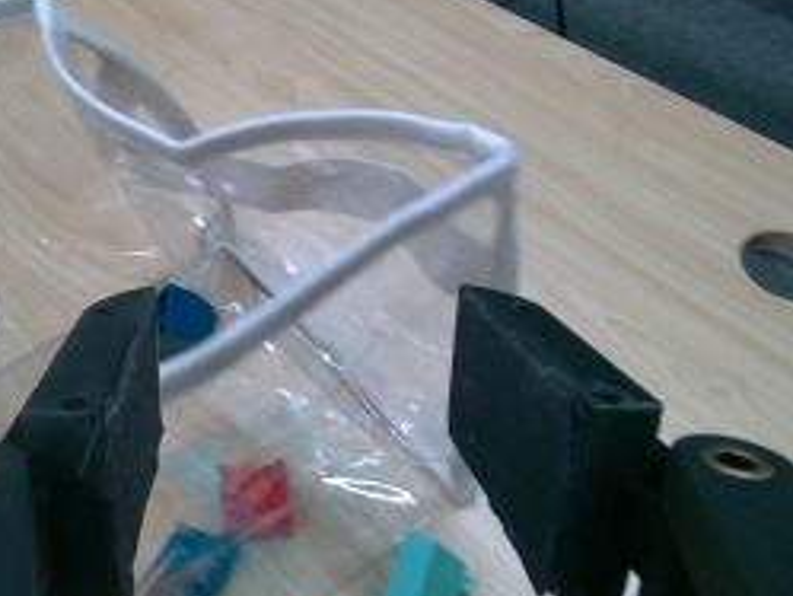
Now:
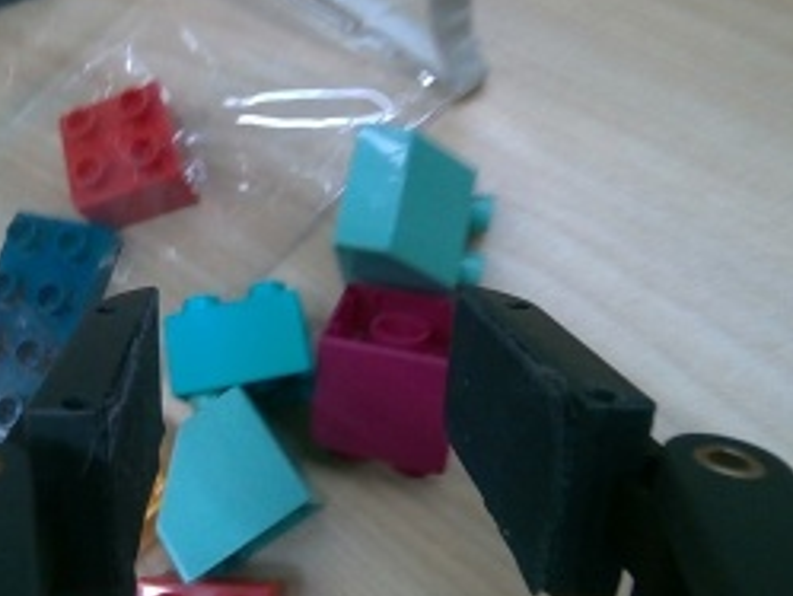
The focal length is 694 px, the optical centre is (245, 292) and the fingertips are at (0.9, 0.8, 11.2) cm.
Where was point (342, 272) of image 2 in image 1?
out of view
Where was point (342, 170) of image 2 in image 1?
[384, 535]
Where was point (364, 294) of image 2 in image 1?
out of view
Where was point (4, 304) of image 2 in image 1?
[167, 584]
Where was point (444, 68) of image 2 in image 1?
[452, 488]
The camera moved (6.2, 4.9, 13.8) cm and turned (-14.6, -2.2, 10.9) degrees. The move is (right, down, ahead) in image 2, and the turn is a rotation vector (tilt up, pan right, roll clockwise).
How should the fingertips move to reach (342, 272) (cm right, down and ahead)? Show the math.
Same point in image 1: out of view, so can't triangulate
Depth ≈ 17.0 cm
Right of the camera = (x - centre x) · depth / focal length = (342 - 245) · 17.0 / 694 = 2.4 cm
Down from the camera = (y - centre y) · depth / focal length = (272 - 292) · 17.0 / 694 = -0.5 cm
From the fingertips = (right, down, depth) - fingertips = (2.4, -0.5, 17.0) - (0.9, 0.8, 11.2) = (1.5, -1.3, 5.8) cm
Would closing now pinch that exact spot? no
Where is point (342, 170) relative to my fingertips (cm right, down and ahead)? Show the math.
Same point in image 1: (384, 535)
Lens distortion: small
Corrected for the turn = (384, 535) rotated by (14.6, 2.2, -10.9) degrees = (430, 320)
Shift in y = 320 - 170 = 150 px
Pixels from centre = 320 - 292 = 28 px
Depth = (focal length · move down - pixels from centre · move ahead) / shift = (694 · 4.9 - 28 · 13.8) / 150 = (3400.6 - 386.4) / 150 = 3014.2 / 150 = 20.1 cm
Right of the camera = (x - centre x) · depth / focal length = (342 - 245) · 20.1 / 694 = 2.8 cm
Down from the camera = (y - centre y) · depth / focal length = (170 - 292) · 20.1 / 694 = -3.5 cm
From the fingertips = (right, down, depth) - fingertips = (2.8, -3.5, 20.1) - (0.9, 0.8, 11.2) = (1.9, -4.3, 8.9) cm
Would closing now pinch that exact spot? no
